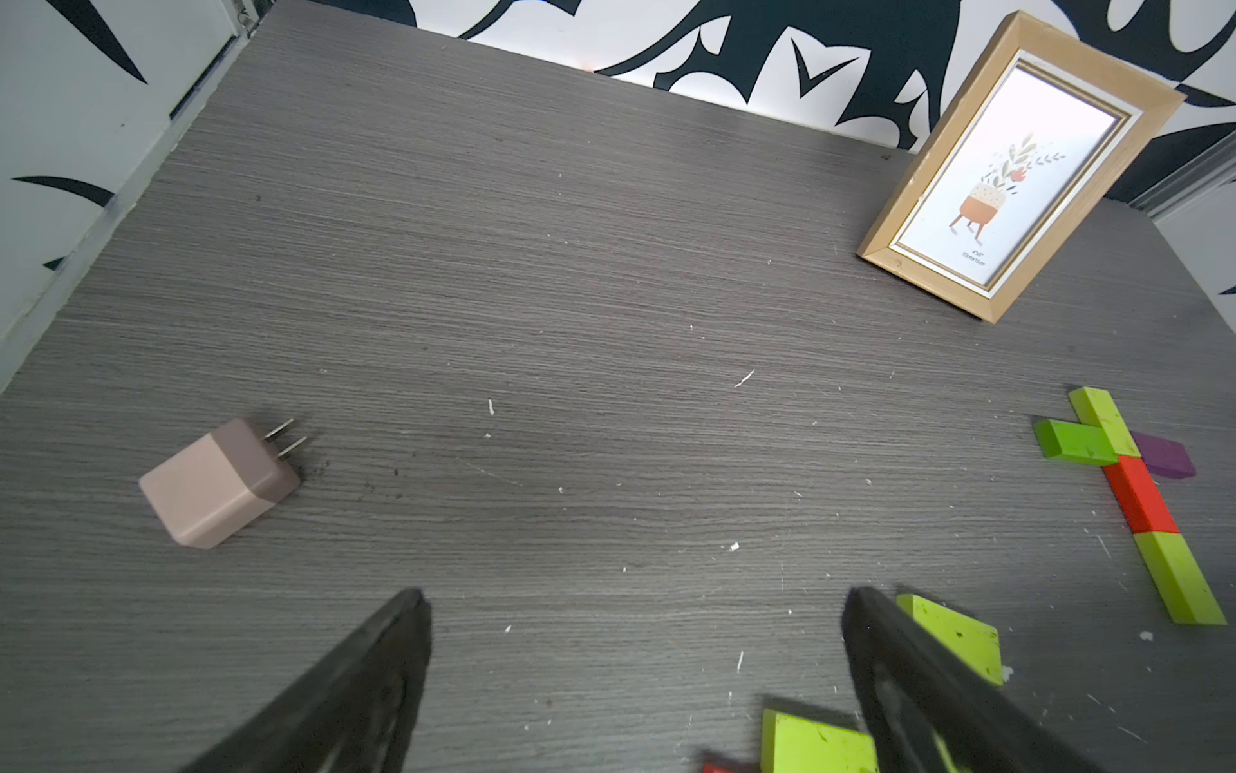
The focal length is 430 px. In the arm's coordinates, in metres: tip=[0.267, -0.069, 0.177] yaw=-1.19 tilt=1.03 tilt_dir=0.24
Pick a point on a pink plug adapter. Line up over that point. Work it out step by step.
Pink plug adapter: at (229, 476)
Where the gripper would land: (561, 635)
Error right in the image ≈ -0.165 m
Error up in the image ≈ 0.061 m
Image right, in the arm's axes = (cos(yaw), sin(yaw)) = (cos(-1.19), sin(-1.19)) = (0.372, -0.928)
Image up, in the arm's axes = (-sin(yaw), cos(yaw)) = (0.928, 0.372)
Move = error right × image right + error up × image up = -0.165 × (0.372, -0.928) + 0.061 × (0.928, 0.372) = (-0.005, 0.176) m
New position = tip + move = (0.267, -0.069) + (-0.005, 0.176) = (0.262, 0.107) m
Length of the move = √((-0.005)² + 0.176²) = 0.176 m
Already lined up (within 0.02 m)? 0.176 ≥ 0.02, so no
